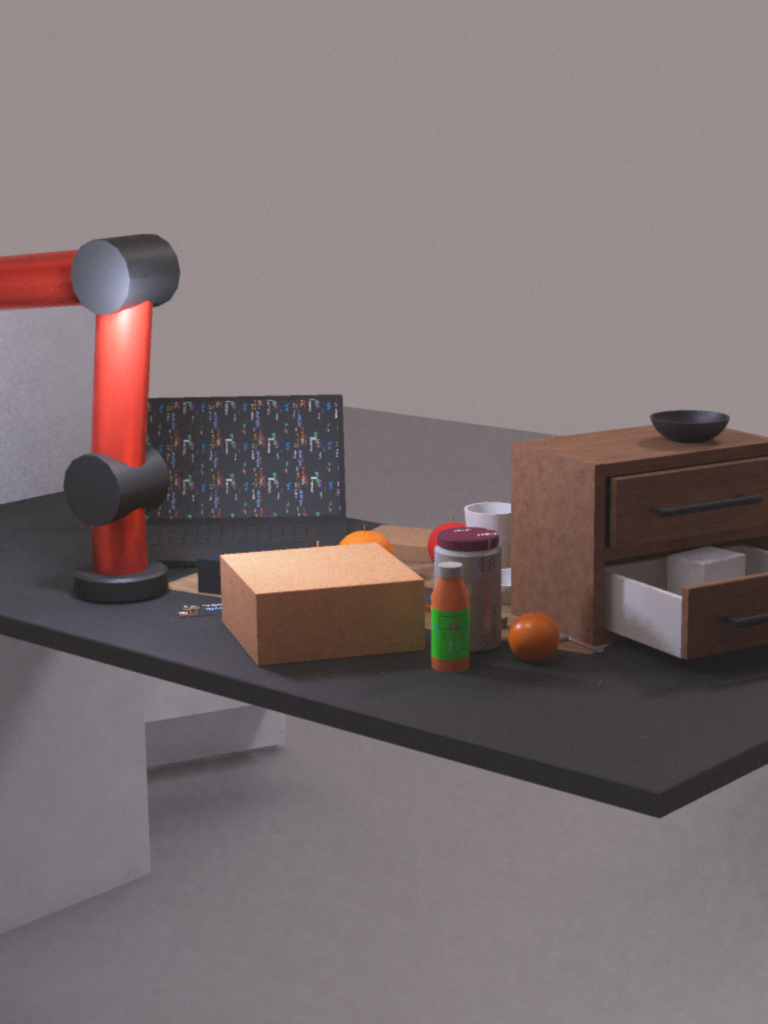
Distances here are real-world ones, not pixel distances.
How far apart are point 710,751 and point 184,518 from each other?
1265 millimetres

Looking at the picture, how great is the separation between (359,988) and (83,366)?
46.24 inches

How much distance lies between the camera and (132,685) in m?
3.679

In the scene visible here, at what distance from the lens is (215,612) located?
2687 mm

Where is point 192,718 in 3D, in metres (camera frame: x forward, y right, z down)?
(4.352, -0.421, 0.455)

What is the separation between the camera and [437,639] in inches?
94.83

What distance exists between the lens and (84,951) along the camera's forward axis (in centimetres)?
344.5

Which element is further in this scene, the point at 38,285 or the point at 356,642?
the point at 38,285

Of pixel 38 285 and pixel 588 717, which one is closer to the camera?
pixel 588 717

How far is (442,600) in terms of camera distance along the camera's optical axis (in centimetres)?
239.4

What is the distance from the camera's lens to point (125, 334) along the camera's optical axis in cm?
266.8

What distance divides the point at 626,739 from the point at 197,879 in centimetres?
176.3

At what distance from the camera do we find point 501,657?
8.096 ft

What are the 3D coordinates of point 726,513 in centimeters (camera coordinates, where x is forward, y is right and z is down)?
(256.4, 44.4, 0.2)

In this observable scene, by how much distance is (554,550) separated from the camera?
255.4cm

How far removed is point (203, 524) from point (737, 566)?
972 mm

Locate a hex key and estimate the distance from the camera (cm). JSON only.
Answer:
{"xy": [581, 644], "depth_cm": 250.5}

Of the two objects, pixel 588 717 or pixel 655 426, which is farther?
pixel 655 426

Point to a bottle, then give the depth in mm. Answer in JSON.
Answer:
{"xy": [450, 620], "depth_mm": 2397}
